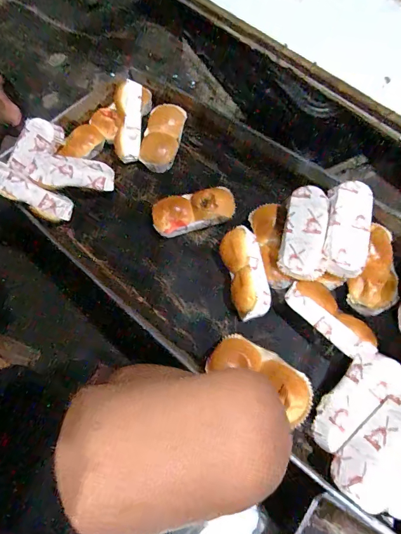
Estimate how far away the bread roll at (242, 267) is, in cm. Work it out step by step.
Opposite edges: (233, 227), (257, 317)
Real size ≈ 14.5 cm
Size in the image = √((257 - 233)² + (317 - 227)²) = 93 px
Focal length ≈ 350 px
Depth = focal length · real size / size in the image = 350 · 14.5 / 93 = 54.6 cm
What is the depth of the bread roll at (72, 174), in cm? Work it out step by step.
Opposite edges: (28, 168), (114, 180)
Real size ≈ 15.6 cm
Size in the image = √((114 - 28)² + (180 - 168)²) = 87 px
Depth = focal length · real size / size in the image = 350 · 15.6 / 87 = 62.8 cm
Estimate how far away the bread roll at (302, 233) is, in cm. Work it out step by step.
Opposite edges: (307, 185), (301, 280)
Real size ≈ 14.3 cm
Size in the image = √((307 - 301)² + (280 - 185)²) = 95 px
Depth = focal length · real size / size in the image = 350 · 14.3 / 95 = 52.7 cm
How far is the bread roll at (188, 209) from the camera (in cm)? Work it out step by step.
Opposite edges: (152, 222), (234, 198)
Real size ≈ 15.0 cm
Size in the image = √((234 - 152)² + (222 - 198)²) = 85 px
Depth = focal length · real size / size in the image = 350 · 15.0 / 85 = 61.8 cm
